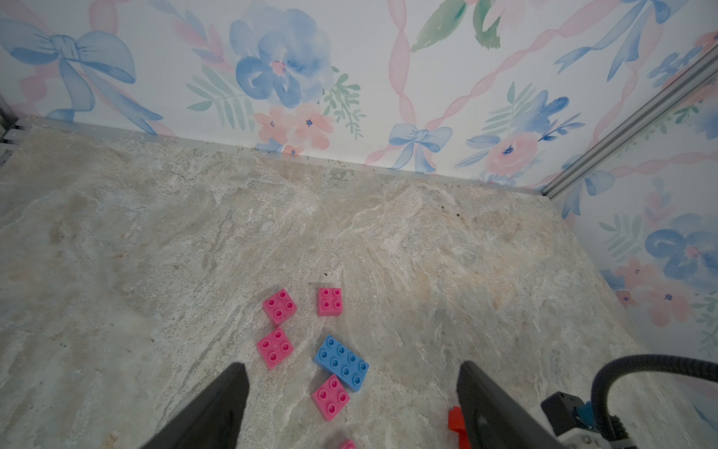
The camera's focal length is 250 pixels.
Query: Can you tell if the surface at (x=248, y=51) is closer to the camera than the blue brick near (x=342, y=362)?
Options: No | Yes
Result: No
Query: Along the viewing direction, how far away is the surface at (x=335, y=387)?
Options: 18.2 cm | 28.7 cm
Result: 28.7 cm
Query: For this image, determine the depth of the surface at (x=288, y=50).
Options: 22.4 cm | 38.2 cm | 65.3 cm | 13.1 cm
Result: 38.2 cm
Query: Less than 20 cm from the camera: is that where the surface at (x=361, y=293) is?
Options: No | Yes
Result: No
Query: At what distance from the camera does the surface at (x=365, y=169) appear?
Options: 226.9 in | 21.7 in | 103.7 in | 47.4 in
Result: 21.7 in
